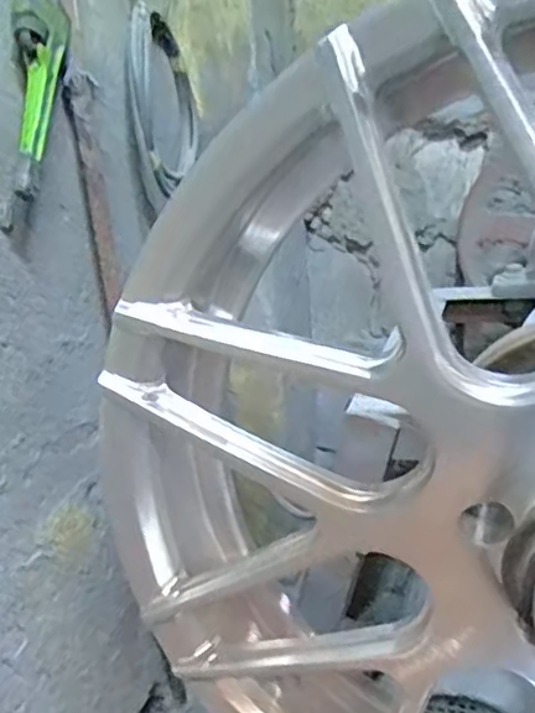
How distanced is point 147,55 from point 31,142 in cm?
25.1

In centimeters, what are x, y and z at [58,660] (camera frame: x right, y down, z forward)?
(-23.7, 34.5, 79.2)

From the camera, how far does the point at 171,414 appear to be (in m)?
0.40

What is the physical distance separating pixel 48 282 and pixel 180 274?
1.433 ft

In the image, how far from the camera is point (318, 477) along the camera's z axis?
396 millimetres

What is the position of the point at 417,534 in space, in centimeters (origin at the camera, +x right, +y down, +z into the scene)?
(8.0, 9.5, 38.2)

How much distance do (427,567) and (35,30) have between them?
593 mm

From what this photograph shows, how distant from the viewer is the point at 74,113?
75.6 cm

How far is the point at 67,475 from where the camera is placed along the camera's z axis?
79.8 centimetres

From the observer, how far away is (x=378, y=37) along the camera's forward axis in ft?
0.95

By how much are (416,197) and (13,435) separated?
71.3 centimetres

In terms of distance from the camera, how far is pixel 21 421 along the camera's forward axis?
729 mm

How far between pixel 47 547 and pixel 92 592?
0.372 ft

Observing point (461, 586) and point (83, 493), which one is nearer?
point (461, 586)

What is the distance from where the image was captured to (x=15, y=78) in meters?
0.69

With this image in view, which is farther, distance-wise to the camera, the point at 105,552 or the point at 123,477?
the point at 105,552

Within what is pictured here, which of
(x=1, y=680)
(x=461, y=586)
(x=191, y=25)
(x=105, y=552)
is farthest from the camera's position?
(x=191, y=25)

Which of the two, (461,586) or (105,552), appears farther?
(105,552)

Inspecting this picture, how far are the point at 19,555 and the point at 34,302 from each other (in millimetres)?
264

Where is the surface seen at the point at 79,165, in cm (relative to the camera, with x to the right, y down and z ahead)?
(-20.4, -20.8, 78.4)

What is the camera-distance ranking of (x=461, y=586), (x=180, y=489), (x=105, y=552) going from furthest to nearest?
(x=105, y=552)
(x=180, y=489)
(x=461, y=586)

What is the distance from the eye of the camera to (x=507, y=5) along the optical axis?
0.28m

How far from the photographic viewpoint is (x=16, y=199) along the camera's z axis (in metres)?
0.69
